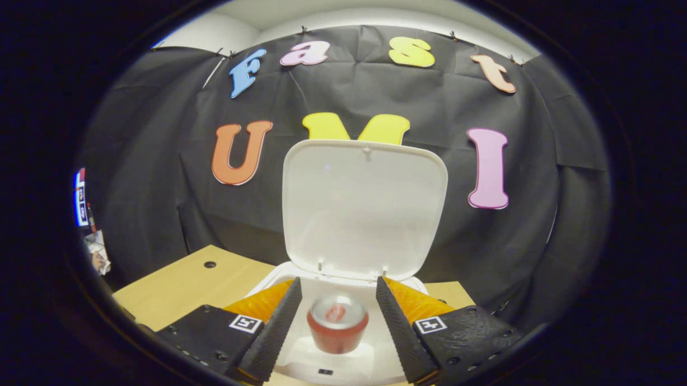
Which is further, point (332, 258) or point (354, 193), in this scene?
point (332, 258)

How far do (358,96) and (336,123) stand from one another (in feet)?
0.462

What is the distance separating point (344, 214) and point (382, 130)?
416 millimetres

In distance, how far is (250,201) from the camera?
0.618 metres

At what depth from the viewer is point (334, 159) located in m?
0.193

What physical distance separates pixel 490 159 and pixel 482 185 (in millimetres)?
107

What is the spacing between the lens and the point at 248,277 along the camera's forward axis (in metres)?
0.518

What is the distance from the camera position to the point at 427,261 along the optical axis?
20.73 inches

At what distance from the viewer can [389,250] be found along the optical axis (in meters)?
0.207

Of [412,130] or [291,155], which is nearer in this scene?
[291,155]

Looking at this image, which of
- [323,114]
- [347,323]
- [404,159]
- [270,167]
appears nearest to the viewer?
[347,323]

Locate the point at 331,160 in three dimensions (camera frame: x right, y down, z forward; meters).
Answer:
(-0.013, -0.041, 0.193)

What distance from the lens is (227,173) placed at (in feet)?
2.030

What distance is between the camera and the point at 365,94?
519mm

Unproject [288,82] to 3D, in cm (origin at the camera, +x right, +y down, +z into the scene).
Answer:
(-22.1, -51.5, 56.8)

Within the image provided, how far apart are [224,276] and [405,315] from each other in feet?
2.226

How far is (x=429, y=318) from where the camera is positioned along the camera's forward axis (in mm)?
61

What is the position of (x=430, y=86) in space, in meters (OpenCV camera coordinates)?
(0.311, -0.438, 0.470)

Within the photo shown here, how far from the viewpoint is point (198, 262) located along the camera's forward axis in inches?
19.68

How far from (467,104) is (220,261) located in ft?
3.876

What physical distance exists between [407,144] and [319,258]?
1.477 feet

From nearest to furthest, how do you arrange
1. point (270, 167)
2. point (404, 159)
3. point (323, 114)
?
point (404, 159), point (323, 114), point (270, 167)
